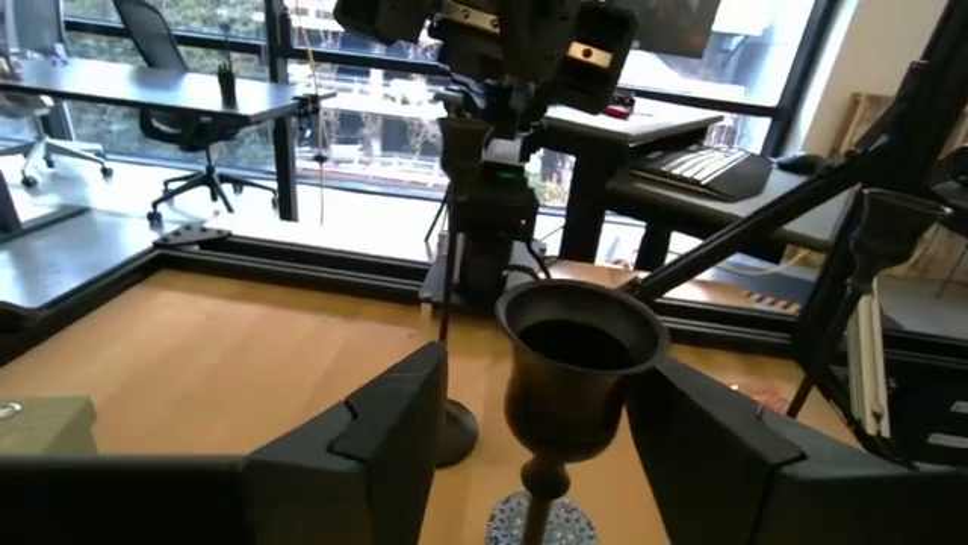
you're the gripper. is the small pale-green stand at column 46, row 423 less than 400mm from your fingertips? Yes or no?
Answer: Yes
In the gripper frame, how far must I translate up or down so I'm aligned with the black candle stick holder at column 590, row 338, in millimetres?
Answer: Up 5mm
Which way, and how far, should the hand shift sideways to be centered on the black candle stick holder at column 590, row 338, in millimetres?
Answer: Right 13mm
